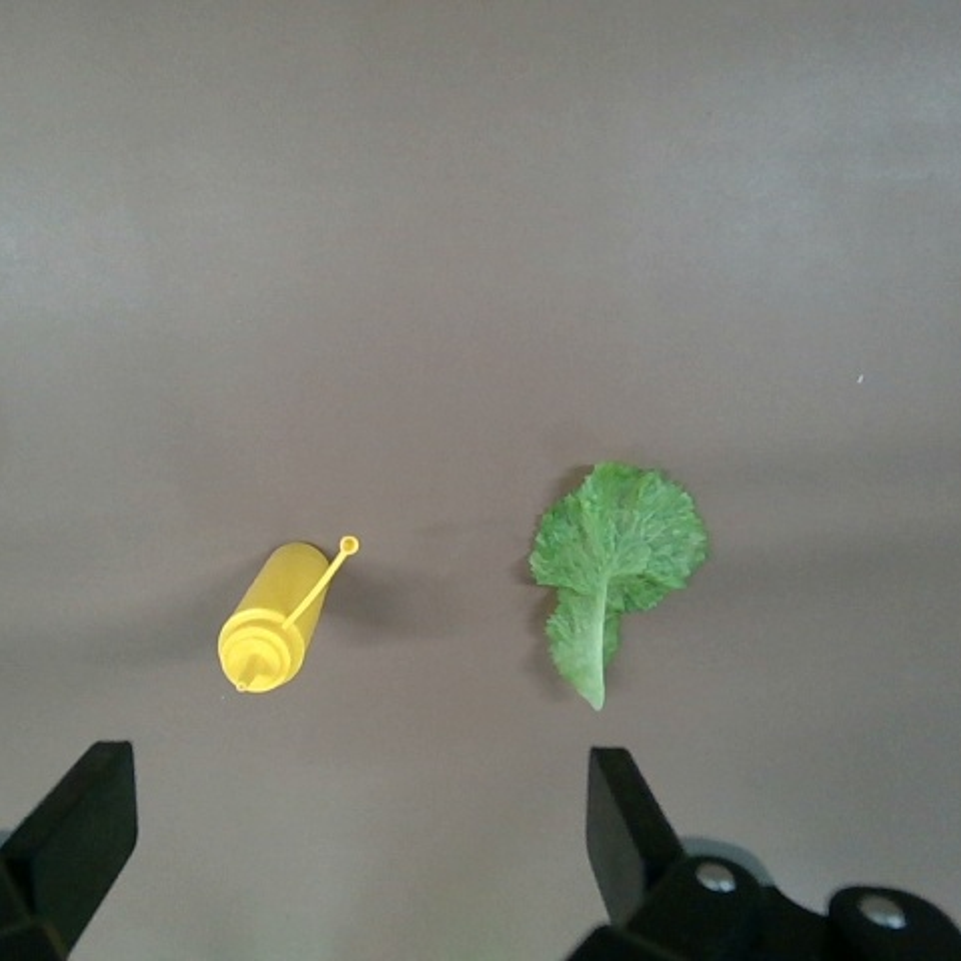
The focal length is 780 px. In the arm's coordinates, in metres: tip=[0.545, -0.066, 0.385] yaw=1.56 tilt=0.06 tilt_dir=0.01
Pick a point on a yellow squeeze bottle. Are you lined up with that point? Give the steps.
Yellow squeeze bottle: pixel (265, 639)
Going straight down, the gripper lands at: (397, 471)
Error right in the image ≈ -0.070 m
Error up in the image ≈ -0.066 m
Image right, in the arm's axes = (cos(yaw), sin(yaw)) = (cos(1.56), sin(1.56)) = (0.011, 1.000)
Image up, in the arm's axes = (-sin(yaw), cos(yaw)) = (-1.000, 0.011)
Move = error right × image right + error up × image up = -0.070 × (0.011, 1.000) + (-0.066) × (-1.000, 0.011) = (0.065, -0.071) m
Target = tip + move = (0.545, -0.066) + (0.065, -0.071) = (0.610, -0.137) m
Length of the move = √(0.065² + (-0.071)²) = 0.096 m
Lined up (within 0.02 m)? 0.096 ≥ 0.02, so no
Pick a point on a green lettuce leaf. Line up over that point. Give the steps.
Green lettuce leaf: pixel (621, 541)
Going straight down, the gripper lands at: (397, 471)
Error right in the image ≈ 0.155 m
Error up in the image ≈ -0.047 m
Image right, in the arm's axes = (cos(yaw), sin(yaw)) = (cos(1.56), sin(1.56)) = (0.011, 1.000)
Image up, in the arm's axes = (-sin(yaw), cos(yaw)) = (-1.000, 0.011)
Move = error right × image right + error up × image up = 0.155 × (0.011, 1.000) + (-0.047) × (-1.000, 0.011) = (0.049, 0.154) m
Target = tip + move = (0.545, -0.066) + (0.049, 0.154) = (0.594, 0.088) m
Length of the move = √(0.049² + 0.154²) = 0.162 m
Lined up already (within 0.02 m)? 0.162 ≥ 0.02, so no
